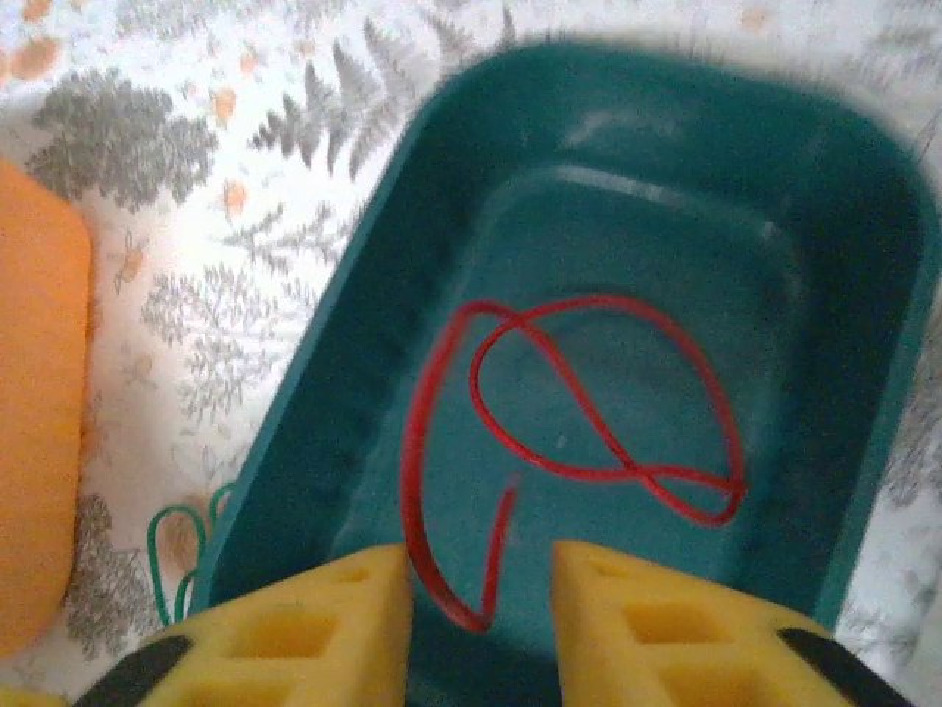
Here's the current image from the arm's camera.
I need the distance from the fingertips to the teal tray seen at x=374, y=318.
[A] 0.06 m
[B] 0.02 m
[C] 0.13 m
[D] 0.03 m
C
